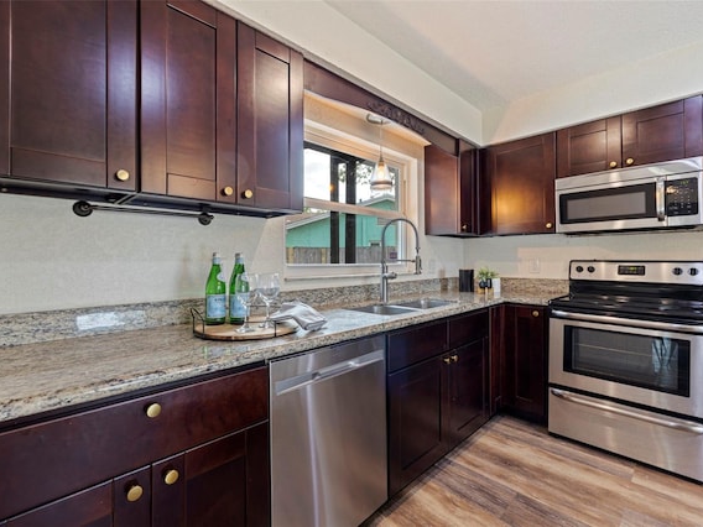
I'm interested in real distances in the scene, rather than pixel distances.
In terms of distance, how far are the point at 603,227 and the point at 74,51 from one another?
114 inches

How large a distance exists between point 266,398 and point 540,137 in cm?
275

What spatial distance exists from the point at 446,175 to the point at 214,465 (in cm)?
258

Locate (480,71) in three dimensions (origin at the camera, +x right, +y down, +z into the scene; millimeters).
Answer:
(889, -1323, 2386)

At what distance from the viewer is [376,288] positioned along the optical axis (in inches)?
100.0

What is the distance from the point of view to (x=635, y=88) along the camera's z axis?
2296 mm

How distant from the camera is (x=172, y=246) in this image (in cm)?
155

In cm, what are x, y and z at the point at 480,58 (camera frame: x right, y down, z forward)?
(83, -132, 223)

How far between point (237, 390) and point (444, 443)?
1458mm

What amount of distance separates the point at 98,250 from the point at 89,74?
24.9 inches

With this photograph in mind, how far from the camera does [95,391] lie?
819mm

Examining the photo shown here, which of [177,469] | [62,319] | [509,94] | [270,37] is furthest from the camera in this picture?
[509,94]

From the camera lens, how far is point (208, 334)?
1.28 meters

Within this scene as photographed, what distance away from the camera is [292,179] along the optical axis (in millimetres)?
1590

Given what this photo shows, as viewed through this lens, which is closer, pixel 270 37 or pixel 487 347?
pixel 270 37

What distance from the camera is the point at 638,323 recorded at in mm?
2027

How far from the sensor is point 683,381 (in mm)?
1912

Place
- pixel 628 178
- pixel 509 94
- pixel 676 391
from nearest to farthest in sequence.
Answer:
pixel 676 391 → pixel 628 178 → pixel 509 94

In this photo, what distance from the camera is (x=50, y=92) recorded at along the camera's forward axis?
0.99 metres

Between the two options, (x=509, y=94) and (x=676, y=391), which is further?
(x=509, y=94)

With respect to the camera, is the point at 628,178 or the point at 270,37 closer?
the point at 270,37

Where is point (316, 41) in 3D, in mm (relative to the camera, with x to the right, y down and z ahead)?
(-169, -1070, 1673)

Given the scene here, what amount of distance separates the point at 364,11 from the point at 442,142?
1163mm
